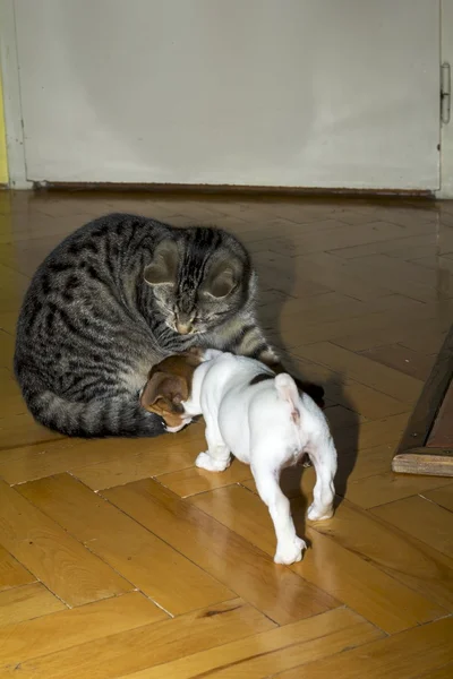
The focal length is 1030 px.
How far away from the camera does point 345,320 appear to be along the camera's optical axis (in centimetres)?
351

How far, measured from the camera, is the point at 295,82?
4.96 m

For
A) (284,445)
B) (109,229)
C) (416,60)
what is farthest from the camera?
(416,60)

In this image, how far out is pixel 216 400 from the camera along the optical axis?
232cm

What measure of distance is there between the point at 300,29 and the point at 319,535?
3.27m

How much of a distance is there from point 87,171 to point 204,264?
8.97 ft

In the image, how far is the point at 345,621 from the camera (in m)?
1.90

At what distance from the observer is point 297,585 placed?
202cm

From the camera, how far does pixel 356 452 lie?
257 cm

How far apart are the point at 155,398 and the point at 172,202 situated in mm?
2792

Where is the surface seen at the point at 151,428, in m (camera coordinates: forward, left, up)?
(2.61, 0.19, -0.23)

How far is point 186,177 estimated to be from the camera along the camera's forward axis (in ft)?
17.3

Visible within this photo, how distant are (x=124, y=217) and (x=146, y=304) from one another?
0.35 meters

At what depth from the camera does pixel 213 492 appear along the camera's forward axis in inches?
94.5

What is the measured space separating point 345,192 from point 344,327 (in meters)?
1.83

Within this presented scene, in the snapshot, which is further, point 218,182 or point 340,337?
point 218,182

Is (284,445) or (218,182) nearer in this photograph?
(284,445)

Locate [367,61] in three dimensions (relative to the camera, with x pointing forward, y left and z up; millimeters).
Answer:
(4871, -667, 1315)

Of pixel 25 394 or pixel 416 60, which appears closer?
pixel 25 394

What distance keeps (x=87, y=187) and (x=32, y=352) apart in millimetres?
2711

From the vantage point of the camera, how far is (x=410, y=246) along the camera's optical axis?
4.34 metres

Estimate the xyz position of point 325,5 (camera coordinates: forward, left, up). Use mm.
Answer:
(4801, -462, 1560)

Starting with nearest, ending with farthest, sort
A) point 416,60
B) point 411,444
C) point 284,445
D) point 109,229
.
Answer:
point 284,445
point 411,444
point 109,229
point 416,60
